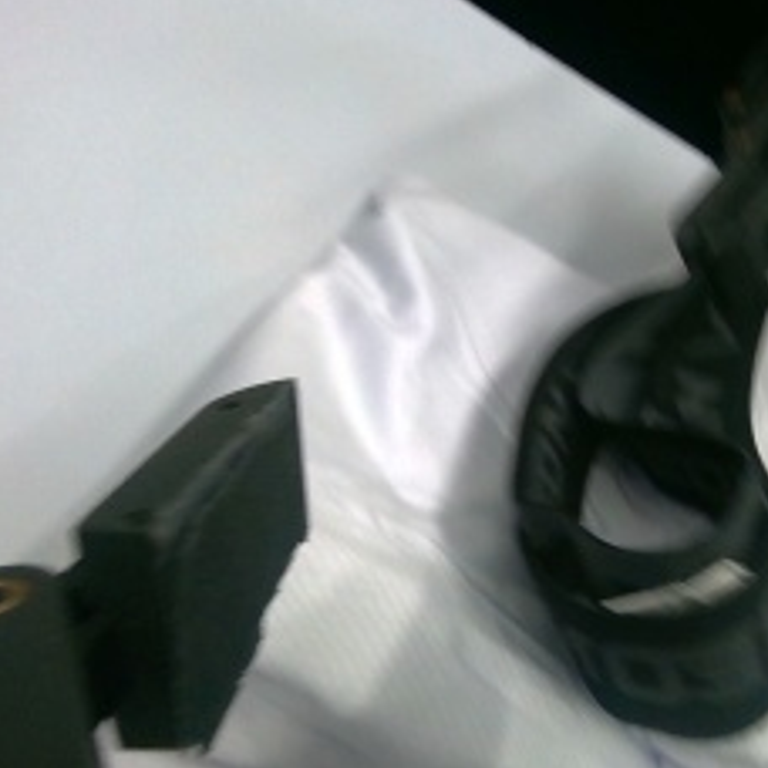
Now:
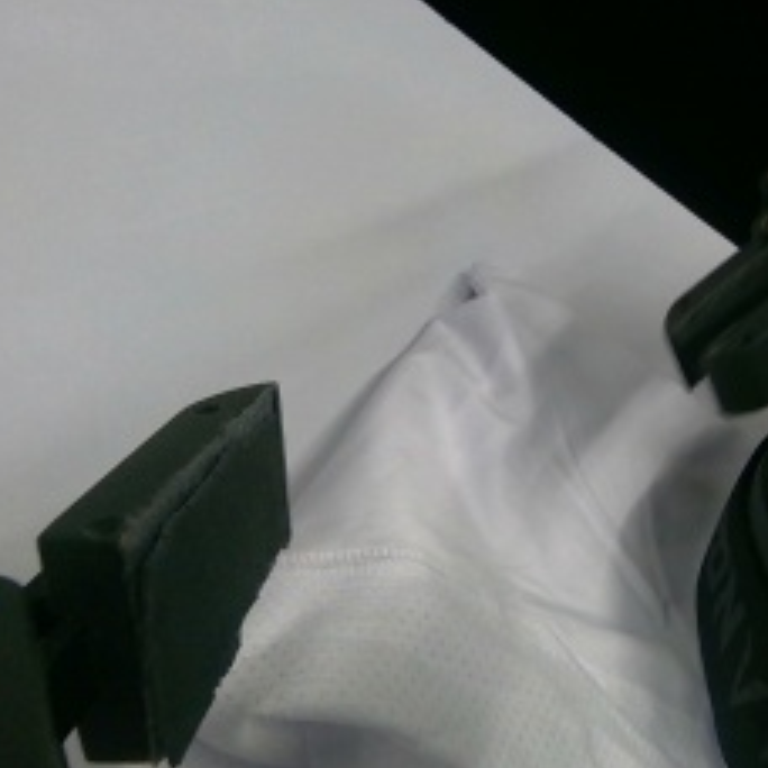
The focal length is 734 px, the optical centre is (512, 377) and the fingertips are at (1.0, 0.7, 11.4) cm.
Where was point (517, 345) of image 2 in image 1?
[416, 255]
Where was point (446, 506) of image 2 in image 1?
[332, 425]
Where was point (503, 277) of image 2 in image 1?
[410, 189]
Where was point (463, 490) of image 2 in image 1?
[350, 405]
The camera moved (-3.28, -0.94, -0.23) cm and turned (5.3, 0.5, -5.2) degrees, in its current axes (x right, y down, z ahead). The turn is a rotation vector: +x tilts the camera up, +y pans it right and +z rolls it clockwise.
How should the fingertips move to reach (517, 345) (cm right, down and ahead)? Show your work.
Same point in image 1: (416, 255)
Lens distortion: small
Without the rotation = (416, 255) rotated by (-5.3, -0.5, 5.2) degrees = (419, 315)
Disparity in x = 419 - 517 = -98 px
Pixels from centre = 419 - 512 = -93 px
Depth = (focal length * move right - pixels from centre * move ahead) / disparity = (734 * (-3.28) - (-93) * (-0.23)) / (-98) = (-2407.52 - 21.39) / (-98) = -2428.91 / (-98) = 24.8 cm
Right of the camera = (x - centre x) * depth / focal length = (517 - 512) * 24.8 / 734 = 0.2 cm
Down from the camera = (y - centre y) * depth / focal length = (345 - 377) * 24.8 / 734 = -1.1 cm
From the fingertips = (right, down, depth) - fingertips = (0.2, -1.1, 24.8) - (1.0, 0.7, 11.4) = (-0.8, -1.8, 13.4) cm
Is that point where the fingertips would close? no
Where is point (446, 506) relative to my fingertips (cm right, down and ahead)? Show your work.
Same point in image 1: (332, 425)
Lens distortion: small
Without the rotation = (332, 425) rotated by (-5.3, -0.5, 5.2) degrees = (317, 477)
Disparity in x = 317 - 446 = -129 px
Pixels from centre = 317 - 512 = -195 px
Depth = (focal length * move right - pixels from centre * move ahead) / disparity = (734 * (-3.28) - (-195) * (-0.23)) / (-129) = (-2407.52 - 44.85) / (-129) = -2452.37 / (-129) = 19.0 cm
Right of the camera = (x - centre x) * depth / focal length = (446 - 512) * 19.0 / 734 = -1.7 cm
Down from the camera = (y - centre y) * depth / focal length = (506 - 377) * 19.0 / 734 = 3.3 cm
From the fingertips = (right, down, depth) - fingertips = (-1.7, 3.3, 19.0) - (1.0, 0.7, 11.4) = (-2.7, 2.6, 7.6) cm
Is that point where the fingertips would close? no
